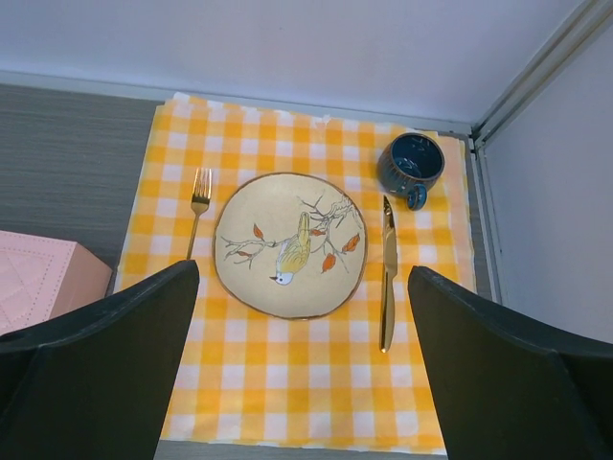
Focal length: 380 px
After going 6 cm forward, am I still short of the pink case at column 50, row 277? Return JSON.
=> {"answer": true}
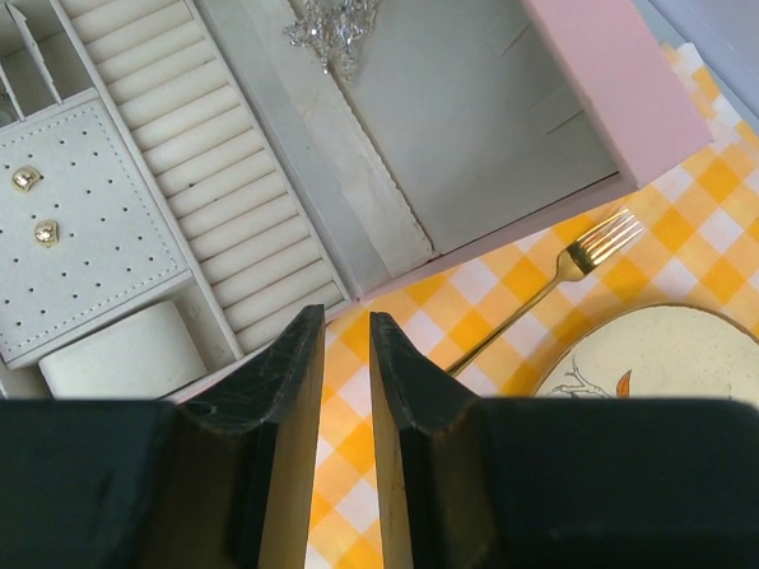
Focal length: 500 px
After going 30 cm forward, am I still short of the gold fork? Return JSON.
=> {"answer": false}
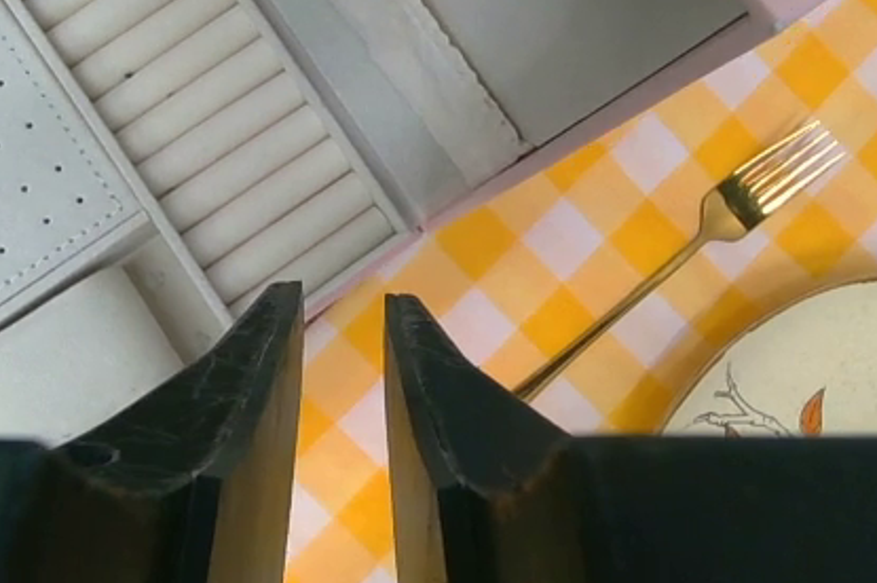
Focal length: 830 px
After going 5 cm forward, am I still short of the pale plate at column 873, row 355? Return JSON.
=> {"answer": true}
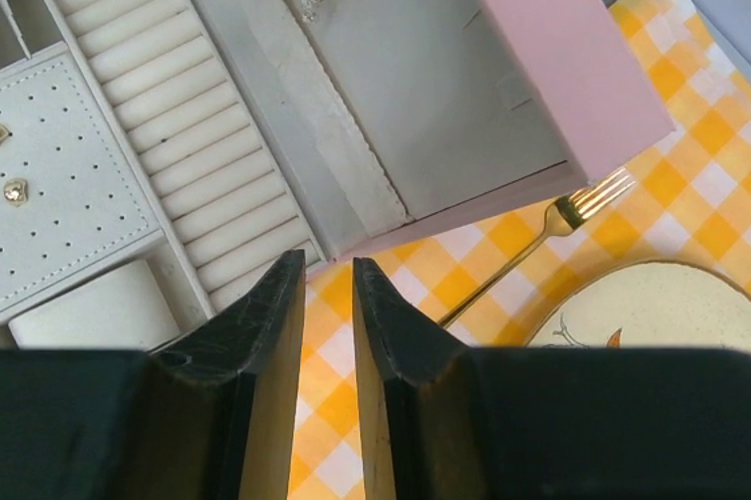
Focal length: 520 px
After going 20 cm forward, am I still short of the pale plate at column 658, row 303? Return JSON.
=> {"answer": false}
